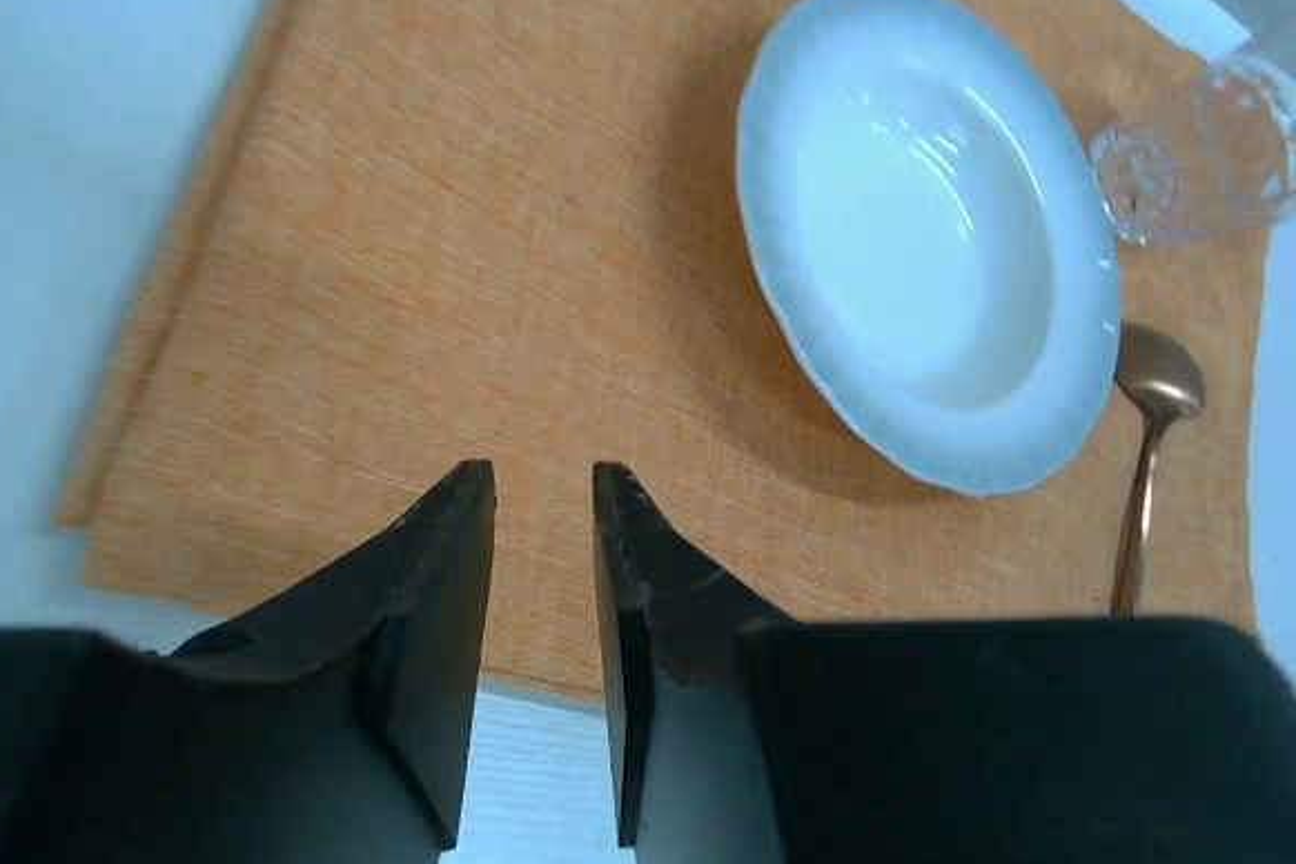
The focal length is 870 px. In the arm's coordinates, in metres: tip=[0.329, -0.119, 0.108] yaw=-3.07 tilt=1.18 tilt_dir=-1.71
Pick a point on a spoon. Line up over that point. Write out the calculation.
Spoon: pixel (1159, 372)
Going straight down, the gripper lands at: (412, 522)
Error right in the image ≈ 0.312 m
Error up in the image ≈ 0.069 m
Image right, in the arm's axes = (cos(yaw), sin(yaw)) = (cos(-3.07), sin(-3.07)) = (-0.997, -0.072)
Image up, in the arm's axes = (-sin(yaw), cos(yaw)) = (0.072, -0.997)
Move = error right * image right + error up * image up = 0.312 * (-0.997, -0.072) + 0.069 * (0.072, -0.997) = (-0.306, -0.091) m
Target = tip + move = (0.329, -0.119) + (-0.306, -0.091) = (0.023, -0.210) m
Length of the move = sqrt((-0.306)^2 + (-0.091)^2) = 0.319 m
Already lined up (within 0.02 m)? 0.319 >= 0.02, so no
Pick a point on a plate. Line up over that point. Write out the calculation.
Plate: pixel (927, 226)
Going straight down, the gripper lands at: (412, 522)
Error right in the image ≈ 0.191 m
Error up in the image ≈ 0.117 m
Image right, in the arm's axes = (cos(yaw), sin(yaw)) = (cos(-3.07), sin(-3.07)) = (-0.997, -0.072)
Image up, in the arm's axes = (-sin(yaw), cos(yaw)) = (0.072, -0.997)
Move = error right * image right + error up * image up = 0.191 * (-0.997, -0.072) + 0.117 * (0.072, -0.997) = (-0.182, -0.130) m
Target = tip + move = (0.329, -0.119) + (-0.182, -0.130) = (0.147, -0.249) m
Length of the move = sqrt((-0.182)^2 + (-0.130)^2) = 0.224 m
Already lined up (within 0.02 m)? 0.224 >= 0.02, so no
